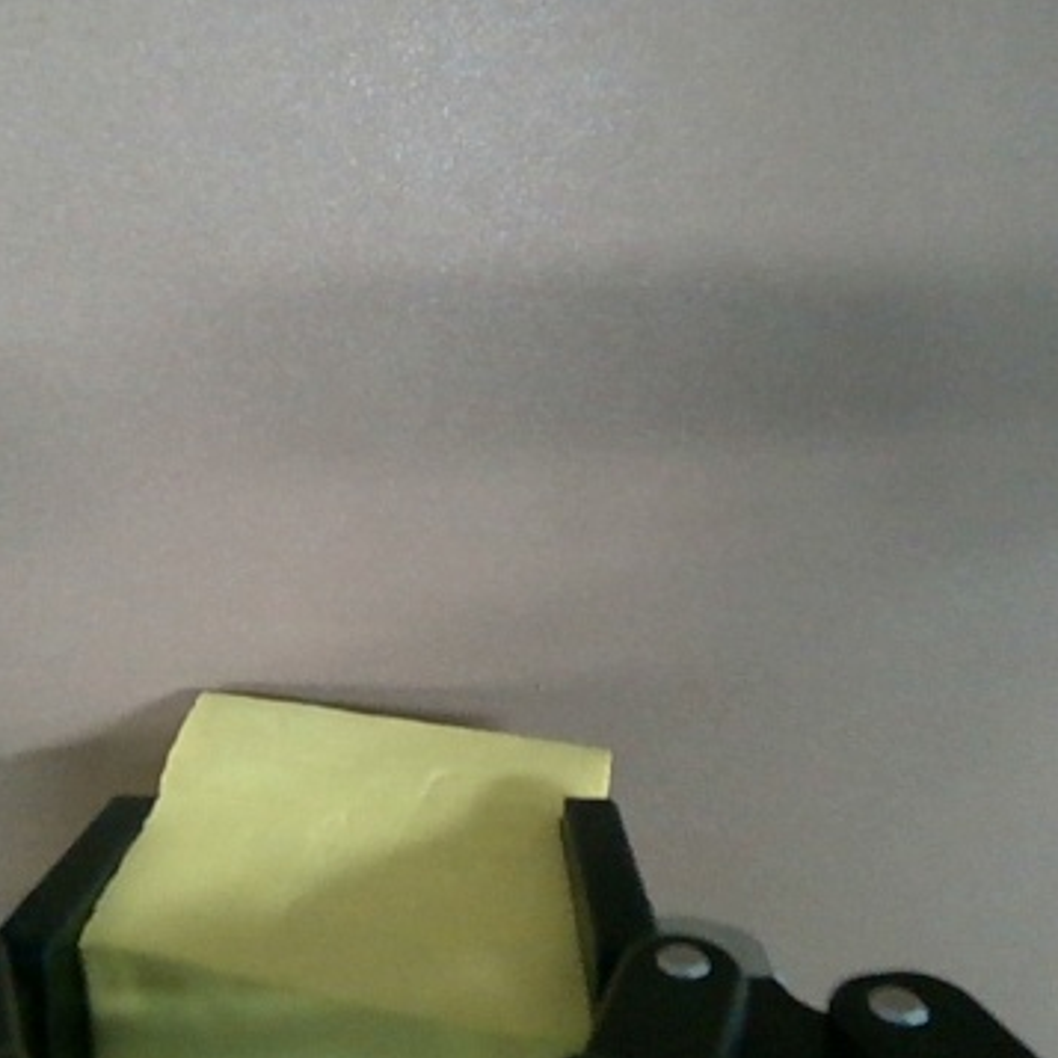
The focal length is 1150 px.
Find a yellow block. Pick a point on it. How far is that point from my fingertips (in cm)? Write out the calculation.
Where the fingertips would meet: at (358, 888), depth ≈ 16.4 cm
Yellow block: at (333, 946), depth ≈ 12.3 cm
Forward = object depth − fingertip depth = 12.3 − 16.4 = -4.1 cm
Right of the fingertips ≈ 0.0 cm
Down from the fingertips ≈ -0.9 cm
Straight-line distance = √(forward² + right² + down²) = √((-4.1)² + 0.0² + (-0.9)²) = 4.2 cm
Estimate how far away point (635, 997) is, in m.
0.11
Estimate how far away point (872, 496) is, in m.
0.21
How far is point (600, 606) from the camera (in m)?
0.20
